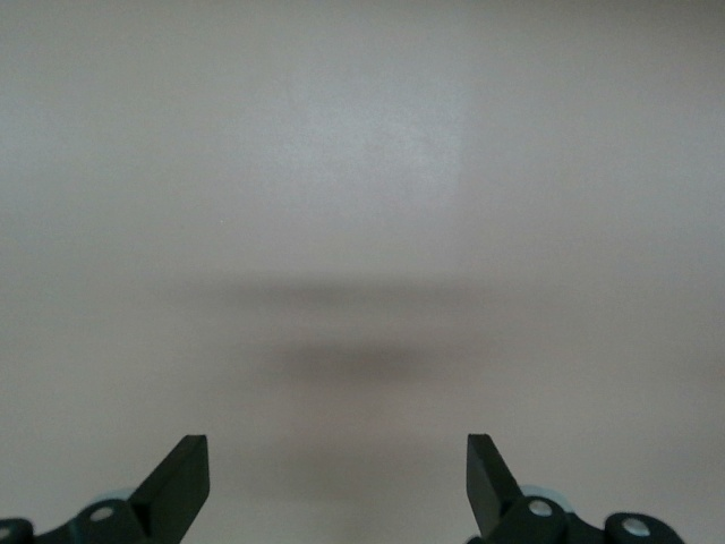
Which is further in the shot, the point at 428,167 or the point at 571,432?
the point at 571,432

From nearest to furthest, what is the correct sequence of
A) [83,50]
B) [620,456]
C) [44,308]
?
[83,50] < [44,308] < [620,456]

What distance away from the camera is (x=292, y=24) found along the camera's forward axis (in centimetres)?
47.1

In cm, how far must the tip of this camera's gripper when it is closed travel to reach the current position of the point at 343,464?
43.1

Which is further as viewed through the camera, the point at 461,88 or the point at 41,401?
the point at 41,401

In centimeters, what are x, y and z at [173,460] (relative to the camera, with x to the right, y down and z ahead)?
(-5.8, 5.5, 13.1)

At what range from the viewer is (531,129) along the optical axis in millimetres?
491

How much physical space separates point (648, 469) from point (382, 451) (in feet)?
1.132

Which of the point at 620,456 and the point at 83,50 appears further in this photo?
the point at 620,456

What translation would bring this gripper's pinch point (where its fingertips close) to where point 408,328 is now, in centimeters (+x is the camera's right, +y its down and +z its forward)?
(6.1, -0.1, 36.4)

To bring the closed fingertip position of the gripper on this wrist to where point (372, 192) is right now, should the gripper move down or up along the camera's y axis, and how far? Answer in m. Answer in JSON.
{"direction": "up", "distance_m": 0.159}

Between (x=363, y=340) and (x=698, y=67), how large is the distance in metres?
0.485

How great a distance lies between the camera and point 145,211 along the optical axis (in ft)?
1.652

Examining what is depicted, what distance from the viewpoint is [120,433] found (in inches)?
21.57

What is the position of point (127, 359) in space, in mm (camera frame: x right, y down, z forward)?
(-291, 101, 533)

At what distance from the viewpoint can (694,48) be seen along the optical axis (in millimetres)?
479

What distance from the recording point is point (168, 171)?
496 mm

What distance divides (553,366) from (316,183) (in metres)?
0.362

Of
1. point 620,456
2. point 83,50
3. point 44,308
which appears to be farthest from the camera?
point 620,456

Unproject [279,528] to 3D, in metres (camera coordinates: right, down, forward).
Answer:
(-0.114, 0.329, 0.570)

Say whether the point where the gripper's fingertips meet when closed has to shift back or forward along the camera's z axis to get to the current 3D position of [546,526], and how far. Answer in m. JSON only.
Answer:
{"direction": "back", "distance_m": 0.067}

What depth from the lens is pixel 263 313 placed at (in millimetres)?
524

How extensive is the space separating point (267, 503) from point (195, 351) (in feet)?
0.724

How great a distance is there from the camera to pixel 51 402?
21.29 inches

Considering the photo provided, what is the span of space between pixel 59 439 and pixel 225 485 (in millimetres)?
216

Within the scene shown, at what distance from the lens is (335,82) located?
48.2cm

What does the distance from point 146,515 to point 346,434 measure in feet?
1.505
